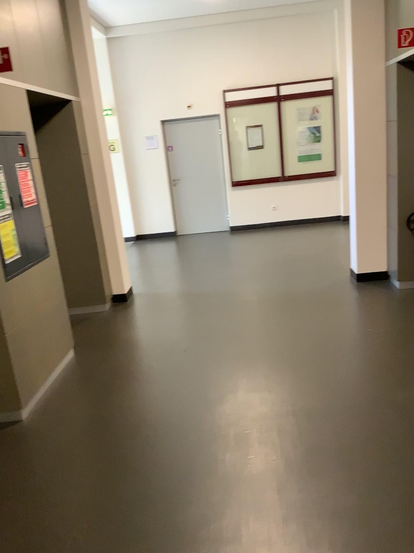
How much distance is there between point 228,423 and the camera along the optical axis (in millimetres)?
2889

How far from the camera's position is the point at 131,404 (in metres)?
3.21

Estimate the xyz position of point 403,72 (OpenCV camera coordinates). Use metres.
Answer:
(1.73, -1.80, 4.41)

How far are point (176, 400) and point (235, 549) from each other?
1281mm

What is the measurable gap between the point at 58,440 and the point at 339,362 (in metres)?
1.91

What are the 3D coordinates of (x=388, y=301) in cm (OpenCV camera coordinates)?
(166, 23, 456)

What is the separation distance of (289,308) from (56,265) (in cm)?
213

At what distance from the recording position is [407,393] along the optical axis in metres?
3.00

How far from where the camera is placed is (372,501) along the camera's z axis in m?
2.17

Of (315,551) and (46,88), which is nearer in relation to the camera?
(315,551)

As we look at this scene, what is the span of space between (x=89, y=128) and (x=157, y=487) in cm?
358

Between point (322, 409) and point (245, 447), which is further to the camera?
point (322, 409)

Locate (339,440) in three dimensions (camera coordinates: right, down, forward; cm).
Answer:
(70, 86, 262)

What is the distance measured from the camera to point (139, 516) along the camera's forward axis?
223cm

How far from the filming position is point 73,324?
481cm

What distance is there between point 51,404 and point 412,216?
349cm

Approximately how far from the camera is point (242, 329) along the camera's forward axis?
4.32 m

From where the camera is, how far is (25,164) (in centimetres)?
352

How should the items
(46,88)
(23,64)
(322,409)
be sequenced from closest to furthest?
1. (322,409)
2. (23,64)
3. (46,88)

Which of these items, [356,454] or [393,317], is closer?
[356,454]

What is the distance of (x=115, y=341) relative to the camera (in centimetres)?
434

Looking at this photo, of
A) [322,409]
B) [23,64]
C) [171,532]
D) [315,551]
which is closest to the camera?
[315,551]

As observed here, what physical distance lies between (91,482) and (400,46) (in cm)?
379
